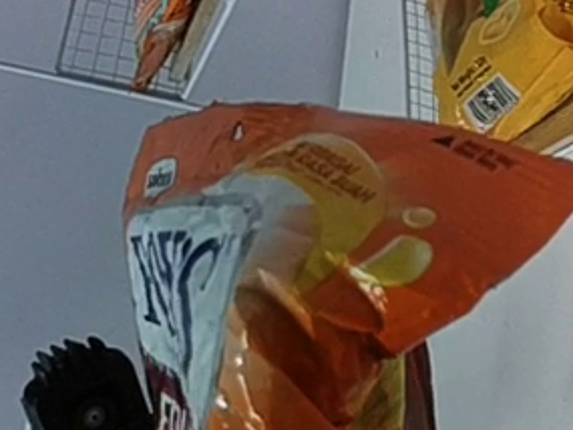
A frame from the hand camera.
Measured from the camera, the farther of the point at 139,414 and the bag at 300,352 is the point at 139,414.
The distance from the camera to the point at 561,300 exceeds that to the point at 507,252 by 31.9cm.
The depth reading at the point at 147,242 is 11.5cm.
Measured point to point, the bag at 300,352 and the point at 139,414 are 15.5cm apart.
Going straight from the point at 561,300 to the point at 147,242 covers 35.5cm.
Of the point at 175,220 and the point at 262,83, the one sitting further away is the point at 262,83.
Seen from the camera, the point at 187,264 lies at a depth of 10.0cm.
